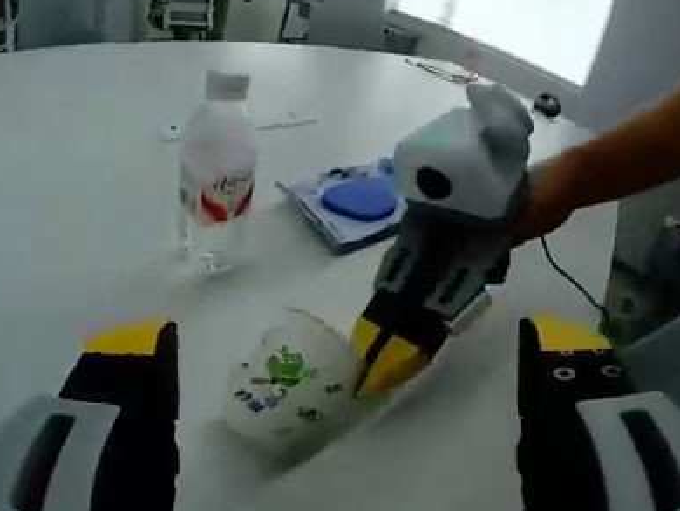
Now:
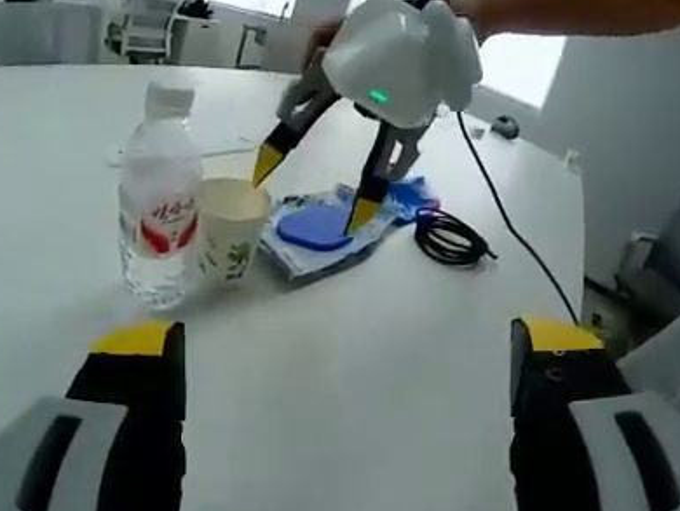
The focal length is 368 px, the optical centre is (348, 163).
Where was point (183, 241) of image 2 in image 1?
[239, 211]
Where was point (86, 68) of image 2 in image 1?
[132, 46]
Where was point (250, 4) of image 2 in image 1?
out of view
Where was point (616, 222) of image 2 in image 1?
[651, 208]
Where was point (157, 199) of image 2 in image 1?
[217, 174]
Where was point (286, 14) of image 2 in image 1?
out of view
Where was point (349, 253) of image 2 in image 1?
[390, 224]
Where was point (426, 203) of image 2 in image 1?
hidden
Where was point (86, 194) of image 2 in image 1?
[140, 168]
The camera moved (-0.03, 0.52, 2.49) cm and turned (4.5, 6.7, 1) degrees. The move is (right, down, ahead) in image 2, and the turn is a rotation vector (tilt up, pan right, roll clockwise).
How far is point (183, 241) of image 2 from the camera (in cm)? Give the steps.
Match in image 1: (239, 211)
Lens distortion: too large to triangulate
Depth ≈ 23.7 cm
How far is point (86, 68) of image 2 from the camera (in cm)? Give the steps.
Match in image 1: (132, 46)
Lens distortion: too large to triangulate
Depth ≈ 75.3 cm
